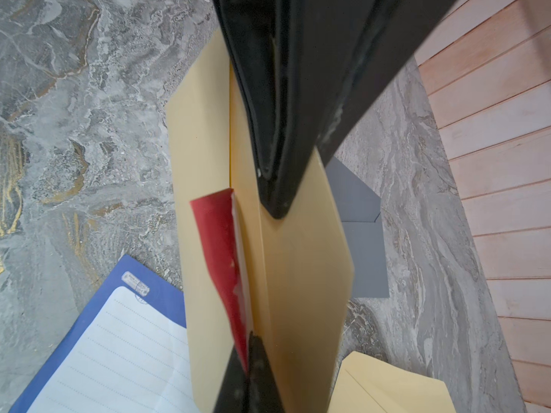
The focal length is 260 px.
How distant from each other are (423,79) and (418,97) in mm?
76

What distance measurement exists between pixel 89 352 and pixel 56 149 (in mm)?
150

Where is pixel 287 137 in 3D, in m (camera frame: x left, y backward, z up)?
(-0.003, -0.066, 0.017)

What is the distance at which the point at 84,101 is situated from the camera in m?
0.21

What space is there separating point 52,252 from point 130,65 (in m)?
0.17

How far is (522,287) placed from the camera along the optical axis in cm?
49.2

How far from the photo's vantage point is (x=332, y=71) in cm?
5.8

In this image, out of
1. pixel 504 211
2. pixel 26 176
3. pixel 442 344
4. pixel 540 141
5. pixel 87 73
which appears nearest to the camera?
pixel 26 176

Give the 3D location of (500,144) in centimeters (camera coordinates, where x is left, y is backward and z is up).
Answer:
(-39.8, -49.9, 10.3)

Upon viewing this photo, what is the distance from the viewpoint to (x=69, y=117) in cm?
19.9

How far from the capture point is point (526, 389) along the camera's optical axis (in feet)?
1.62

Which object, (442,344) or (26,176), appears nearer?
(26,176)

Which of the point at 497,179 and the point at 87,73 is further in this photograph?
the point at 497,179

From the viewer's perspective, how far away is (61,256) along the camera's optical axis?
0.580 ft

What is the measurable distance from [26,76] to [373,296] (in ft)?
1.36

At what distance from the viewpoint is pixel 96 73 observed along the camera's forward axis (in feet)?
0.71

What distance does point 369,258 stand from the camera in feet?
1.16

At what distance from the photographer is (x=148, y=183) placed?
0.22 meters

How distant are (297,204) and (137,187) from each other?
7.35 inches

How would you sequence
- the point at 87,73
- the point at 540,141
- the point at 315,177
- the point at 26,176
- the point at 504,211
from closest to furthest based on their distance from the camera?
the point at 315,177 < the point at 26,176 < the point at 87,73 < the point at 540,141 < the point at 504,211

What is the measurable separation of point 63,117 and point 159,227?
0.12m

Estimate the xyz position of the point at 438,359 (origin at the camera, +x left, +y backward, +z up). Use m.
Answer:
(-0.226, -0.383, -0.201)
